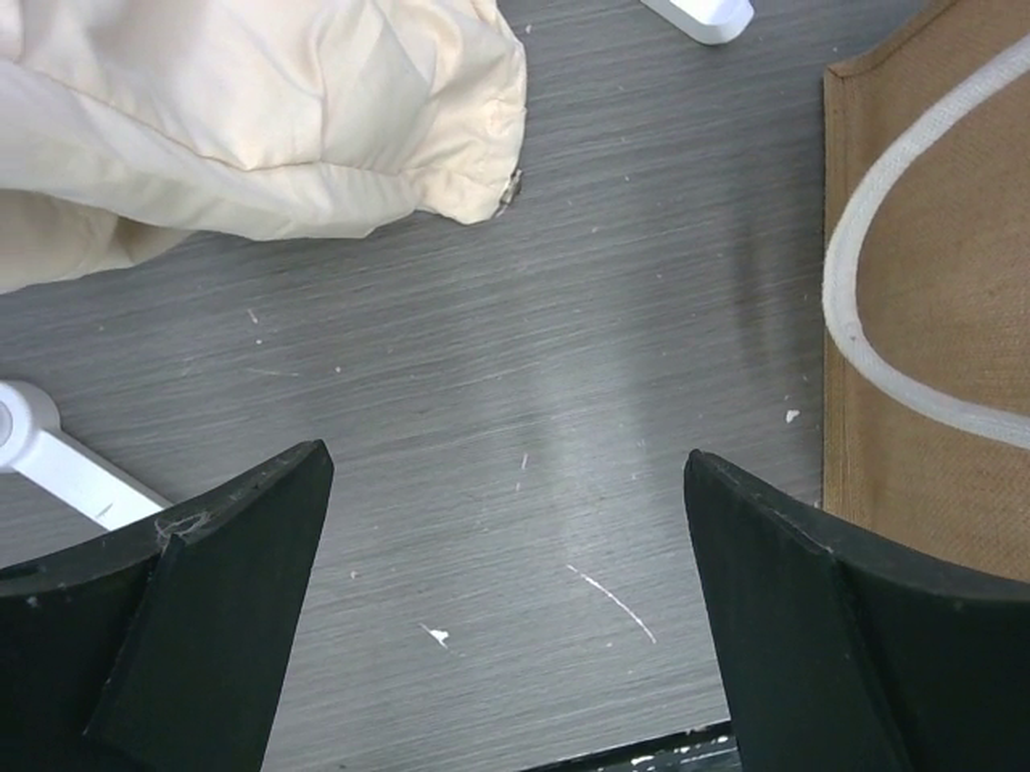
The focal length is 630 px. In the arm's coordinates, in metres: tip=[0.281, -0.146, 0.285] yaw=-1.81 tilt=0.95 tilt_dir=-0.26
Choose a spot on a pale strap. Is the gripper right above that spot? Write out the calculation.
Pale strap: pixel (1006, 427)
Spot straight below the gripper: (497, 443)
Gap right in the picture ≈ 0.195 m
Gap up in the picture ≈ 0.010 m
Picture right, in the arm's axes = (cos(yaw), sin(yaw)) = (cos(-1.81), sin(-1.81)) = (-0.237, -0.972)
Picture up, in the arm's axes = (-sin(yaw), cos(yaw)) = (0.972, -0.237)
Move = gap right × picture right + gap up × picture up = 0.195 × (-0.237, -0.972) + 0.010 × (0.972, -0.237) = (-0.036, -0.192) m
Target = tip + move = (0.281, -0.146) + (-0.036, -0.192) = (0.245, -0.338) m
Distance to move = √((-0.036)² + (-0.192)²) = 0.195 m
Lined up (within 0.02 m)? 0.195 ≥ 0.02, so no
